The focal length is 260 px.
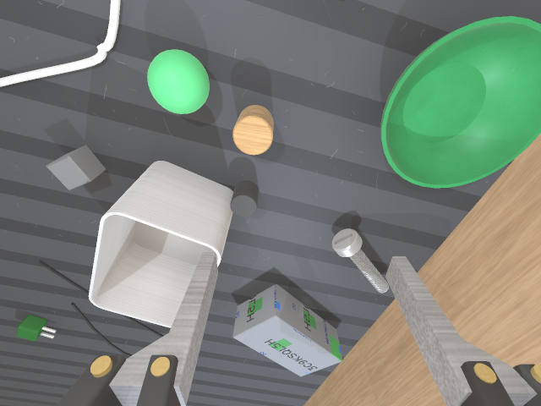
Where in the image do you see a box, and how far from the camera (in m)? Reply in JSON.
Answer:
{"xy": [286, 331], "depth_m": 0.322}

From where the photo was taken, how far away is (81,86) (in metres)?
0.215

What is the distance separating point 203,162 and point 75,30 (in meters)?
0.133

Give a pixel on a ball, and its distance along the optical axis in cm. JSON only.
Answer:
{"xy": [178, 81], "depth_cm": 17.2}

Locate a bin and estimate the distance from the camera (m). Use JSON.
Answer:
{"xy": [151, 255], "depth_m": 0.306}

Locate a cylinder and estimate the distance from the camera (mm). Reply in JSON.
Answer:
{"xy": [254, 130], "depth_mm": 195}

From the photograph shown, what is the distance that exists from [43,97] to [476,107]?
14.12 inches

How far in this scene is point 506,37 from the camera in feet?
0.560

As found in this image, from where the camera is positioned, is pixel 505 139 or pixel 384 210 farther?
pixel 384 210

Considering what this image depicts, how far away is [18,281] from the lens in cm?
35.6

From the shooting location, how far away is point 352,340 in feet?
1.358

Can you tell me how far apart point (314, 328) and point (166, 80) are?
0.332m

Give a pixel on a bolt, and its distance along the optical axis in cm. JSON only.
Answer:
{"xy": [349, 247], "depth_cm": 26.5}

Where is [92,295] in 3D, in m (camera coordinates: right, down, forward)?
(-0.160, 0.083, 0.235)

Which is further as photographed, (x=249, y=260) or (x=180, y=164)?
(x=249, y=260)

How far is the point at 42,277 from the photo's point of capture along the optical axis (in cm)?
35.1

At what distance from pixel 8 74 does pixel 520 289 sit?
674 mm

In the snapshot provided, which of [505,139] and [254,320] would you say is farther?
[254,320]

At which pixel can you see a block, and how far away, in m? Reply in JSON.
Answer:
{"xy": [76, 167], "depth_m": 0.226}

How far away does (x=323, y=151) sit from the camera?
0.240m

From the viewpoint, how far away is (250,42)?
0.194 m

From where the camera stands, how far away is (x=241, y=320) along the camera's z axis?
0.344 meters

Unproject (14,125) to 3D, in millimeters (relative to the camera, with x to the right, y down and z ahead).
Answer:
(-230, -70, 235)
